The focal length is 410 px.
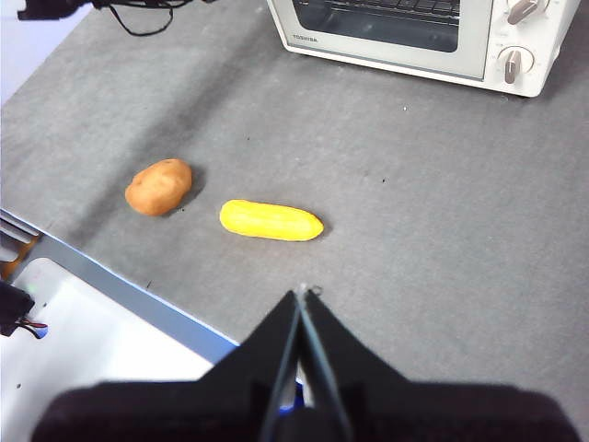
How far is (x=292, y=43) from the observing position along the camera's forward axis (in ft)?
2.056

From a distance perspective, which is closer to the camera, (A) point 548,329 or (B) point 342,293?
(A) point 548,329

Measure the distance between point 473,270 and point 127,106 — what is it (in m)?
0.609

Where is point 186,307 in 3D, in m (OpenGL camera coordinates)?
(-0.143, -0.108, -0.514)

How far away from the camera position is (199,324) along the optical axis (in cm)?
50.6

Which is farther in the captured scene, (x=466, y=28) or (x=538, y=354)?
(x=466, y=28)

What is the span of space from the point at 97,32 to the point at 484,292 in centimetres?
86.5

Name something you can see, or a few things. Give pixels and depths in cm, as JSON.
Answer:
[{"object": "corn cob", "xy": [271, 222], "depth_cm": 49.2}, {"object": "oven", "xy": [397, 46], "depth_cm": 52.8}, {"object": "table", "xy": [442, 184], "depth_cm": 49.7}]

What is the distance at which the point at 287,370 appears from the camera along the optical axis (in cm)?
9.7

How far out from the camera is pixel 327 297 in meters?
0.472

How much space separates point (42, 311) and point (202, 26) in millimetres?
548

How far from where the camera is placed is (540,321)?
0.405 m

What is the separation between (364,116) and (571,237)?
288 millimetres

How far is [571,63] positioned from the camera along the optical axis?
20.70 inches

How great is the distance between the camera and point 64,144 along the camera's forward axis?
2.346 ft

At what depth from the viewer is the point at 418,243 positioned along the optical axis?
1.548 ft

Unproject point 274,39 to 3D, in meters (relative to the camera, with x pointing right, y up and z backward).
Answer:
(-0.045, 0.303, -0.698)

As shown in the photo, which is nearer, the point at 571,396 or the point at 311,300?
the point at 311,300
